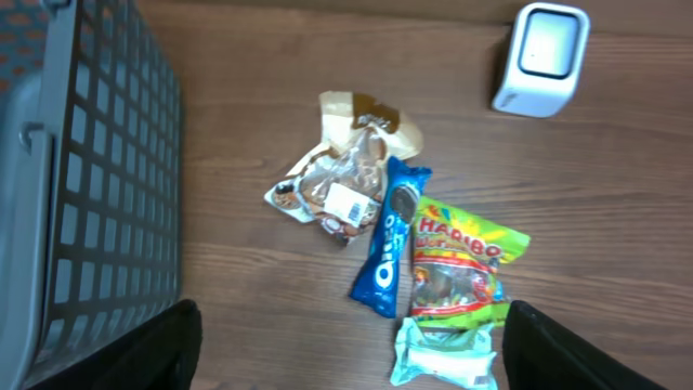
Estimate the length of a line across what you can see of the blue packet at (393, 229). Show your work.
Real size ≈ 18.0 cm
Endpoints: (372, 306), (411, 167)
Size in pixels = √((411 − 372)² + (306 − 167)²) = 144 px
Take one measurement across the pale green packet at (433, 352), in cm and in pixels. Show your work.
Real size ≈ 11.0 cm
Endpoints: (396, 351), (494, 356)
Size in pixels = √((494 − 396)² + (356 − 351)²) = 98 px
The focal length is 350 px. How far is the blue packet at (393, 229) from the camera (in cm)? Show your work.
Depth = focal length × real size ÷ size in pixels = 350 × 18.0 ÷ 144 = 43.8 cm
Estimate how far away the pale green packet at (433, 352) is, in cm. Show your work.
Depth = focal length × real size ÷ size in pixels = 350 × 11.0 ÷ 98 = 39.3 cm
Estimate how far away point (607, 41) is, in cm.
54.3
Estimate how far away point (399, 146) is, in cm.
46.3
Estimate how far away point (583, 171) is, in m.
0.489
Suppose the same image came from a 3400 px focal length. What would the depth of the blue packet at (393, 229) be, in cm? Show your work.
Depth = focal length × real size ÷ size in pixels = 3400 × 18.0 ÷ 144 = 425.0 cm
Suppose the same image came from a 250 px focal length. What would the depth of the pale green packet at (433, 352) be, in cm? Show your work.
Depth = focal length × real size ÷ size in pixels = 250 × 11.0 ÷ 98 = 28.1 cm
